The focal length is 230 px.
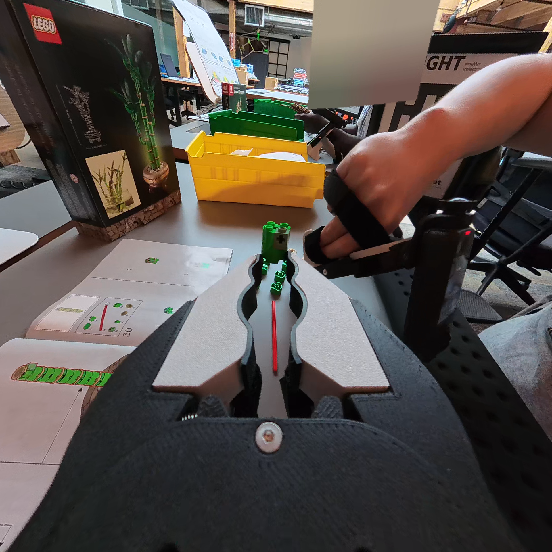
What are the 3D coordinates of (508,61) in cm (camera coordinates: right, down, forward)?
(23.9, -22.0, 23.8)

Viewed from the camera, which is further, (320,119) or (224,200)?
(320,119)

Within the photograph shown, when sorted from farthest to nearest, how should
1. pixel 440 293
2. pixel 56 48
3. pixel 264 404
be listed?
pixel 56 48
pixel 264 404
pixel 440 293

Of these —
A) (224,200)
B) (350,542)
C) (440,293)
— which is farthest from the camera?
(224,200)

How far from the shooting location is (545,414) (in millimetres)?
236

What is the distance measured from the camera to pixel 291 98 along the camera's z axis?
1769 mm

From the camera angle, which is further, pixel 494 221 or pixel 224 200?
pixel 494 221

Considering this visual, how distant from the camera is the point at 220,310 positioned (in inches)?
3.55

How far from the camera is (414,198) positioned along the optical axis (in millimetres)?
204

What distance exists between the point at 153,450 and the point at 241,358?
0.098ft

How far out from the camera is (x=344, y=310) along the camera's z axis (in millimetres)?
89

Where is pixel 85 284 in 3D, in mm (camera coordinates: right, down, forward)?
(-239, 11, 291)

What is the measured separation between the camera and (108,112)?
0.307 meters

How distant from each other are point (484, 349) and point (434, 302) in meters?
0.156

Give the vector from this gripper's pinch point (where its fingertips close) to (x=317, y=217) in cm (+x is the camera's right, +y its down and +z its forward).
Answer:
(9.5, -11.8, 37.0)

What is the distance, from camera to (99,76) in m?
0.287

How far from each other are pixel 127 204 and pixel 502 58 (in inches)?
27.40

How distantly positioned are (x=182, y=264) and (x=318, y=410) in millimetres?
326

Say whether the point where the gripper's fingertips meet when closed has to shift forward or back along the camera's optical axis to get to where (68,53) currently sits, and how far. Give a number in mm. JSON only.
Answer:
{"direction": "forward", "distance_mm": 100}

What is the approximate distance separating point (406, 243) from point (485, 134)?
6.02 inches

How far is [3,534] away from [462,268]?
0.340 m

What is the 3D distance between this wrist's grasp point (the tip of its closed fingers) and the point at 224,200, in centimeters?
41.6

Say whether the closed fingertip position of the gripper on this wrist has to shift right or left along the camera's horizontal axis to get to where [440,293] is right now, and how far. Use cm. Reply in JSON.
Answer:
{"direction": "right", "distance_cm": 12.2}

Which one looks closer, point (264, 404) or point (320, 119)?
point (264, 404)

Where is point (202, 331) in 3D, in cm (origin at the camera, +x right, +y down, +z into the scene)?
(-2.6, 1.9, 8.1)

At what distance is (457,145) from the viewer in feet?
0.687

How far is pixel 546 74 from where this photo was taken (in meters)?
0.228
